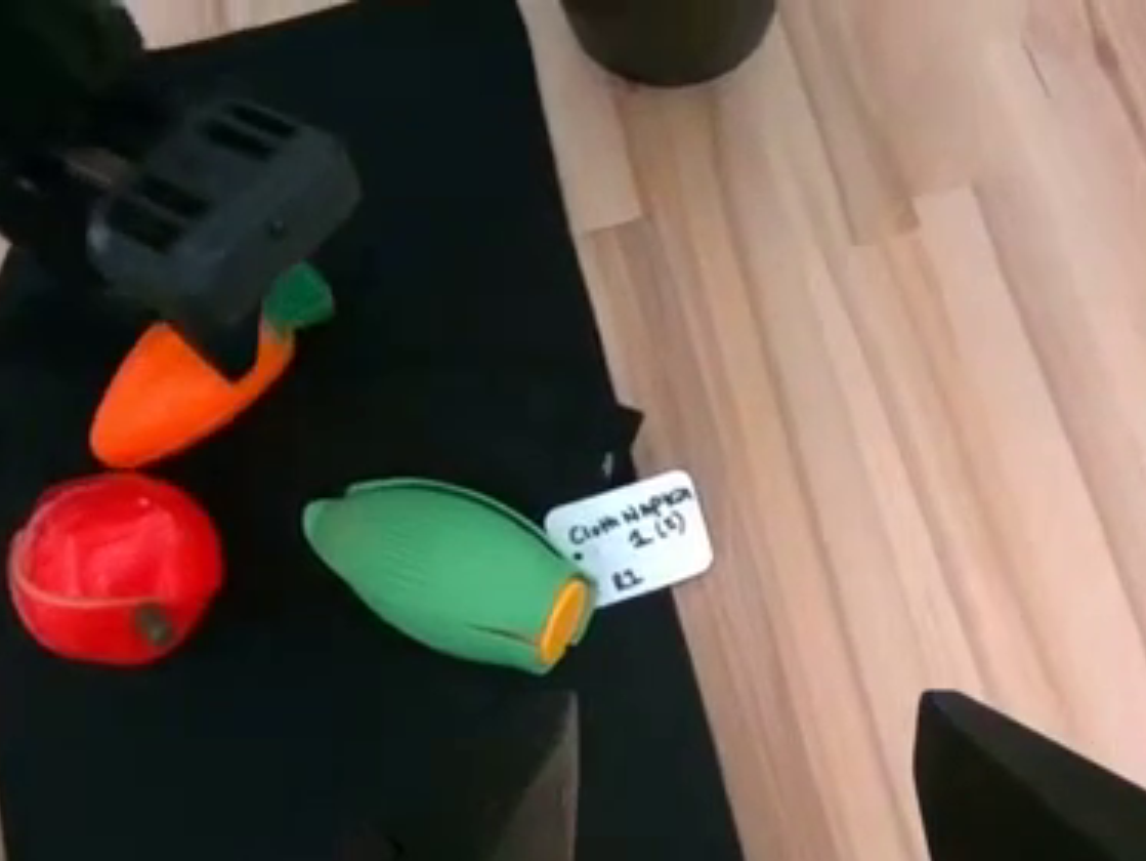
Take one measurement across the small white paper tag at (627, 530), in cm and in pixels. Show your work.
Actual size ≈ 3.4 cm
Edge pixels: (615, 491), (647, 590)
Size in the image = √((647 - 615)² + (590 - 491)²) = 104 px
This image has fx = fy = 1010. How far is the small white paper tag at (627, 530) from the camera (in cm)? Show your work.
Depth = focal length × actual size / size in the image = 1010 × 3.4 / 104 = 33.0 cm
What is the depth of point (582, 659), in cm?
32.7
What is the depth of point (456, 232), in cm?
36.0
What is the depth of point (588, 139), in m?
0.371
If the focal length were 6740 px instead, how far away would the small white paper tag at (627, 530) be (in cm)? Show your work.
Depth = focal length × actual size / size in the image = 6740 × 3.4 / 104 = 220.3 cm
